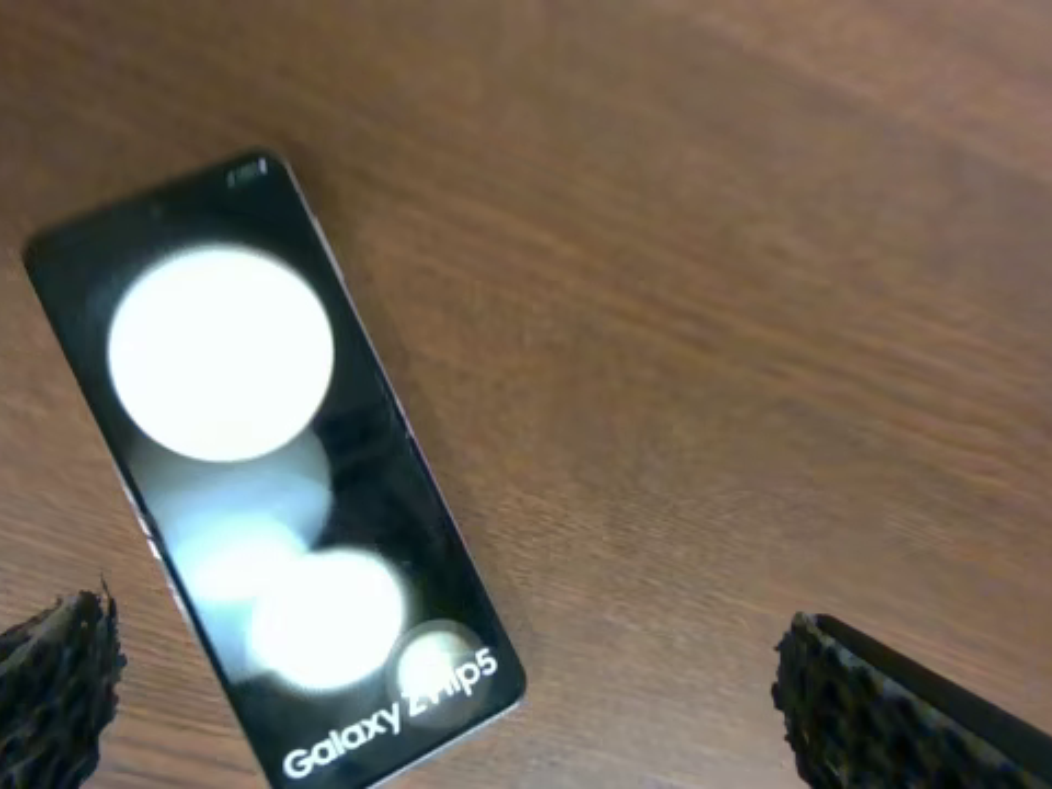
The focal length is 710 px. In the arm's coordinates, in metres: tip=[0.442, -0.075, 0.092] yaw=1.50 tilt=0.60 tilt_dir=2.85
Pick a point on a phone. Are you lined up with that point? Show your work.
Phone: pixel (303, 538)
Going straight down, the gripper lands at: (403, 569)
Offset right in the image ~ -0.026 m
Offset up in the image ~ 0.008 m
Image right, in the arm's axes = (cos(yaw), sin(yaw)) = (cos(1.50), sin(1.50)) = (0.071, 0.997)
Image up, in the arm's axes = (-sin(yaw), cos(yaw)) = (-0.997, 0.071)
Move = offset right * image right + offset up * image up = -0.026 * (0.071, 0.997) + 0.008 * (-0.997, 0.071) = (-0.010, -0.025) m
Target = tip + move = (0.442, -0.075) + (-0.010, -0.025) = (0.432, -0.100) m
Distance to move = sqrt((-0.010)**2 + (-0.025)**2) = 0.027 m
Lined up (within 0.02 m)? 0.027 >= 0.02, so no
